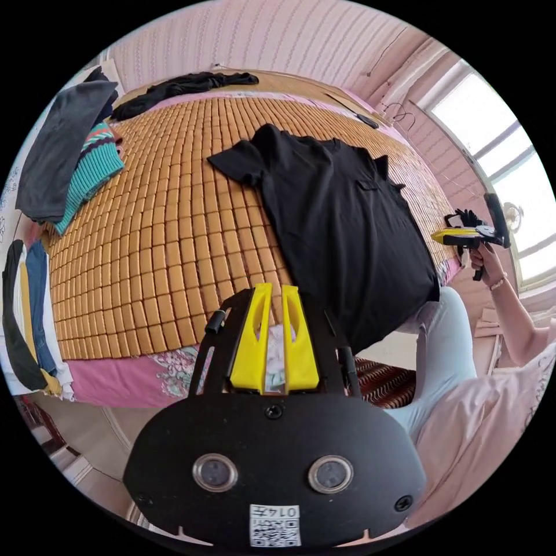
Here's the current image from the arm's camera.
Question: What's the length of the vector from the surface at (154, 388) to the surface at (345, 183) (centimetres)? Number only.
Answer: 61.9

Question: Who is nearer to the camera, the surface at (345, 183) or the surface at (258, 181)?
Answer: surface at (258, 181)

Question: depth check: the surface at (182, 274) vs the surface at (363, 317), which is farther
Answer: surface at (363, 317)

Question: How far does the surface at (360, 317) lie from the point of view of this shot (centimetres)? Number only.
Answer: 31.0

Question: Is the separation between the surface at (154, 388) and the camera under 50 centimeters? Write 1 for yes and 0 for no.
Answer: 1

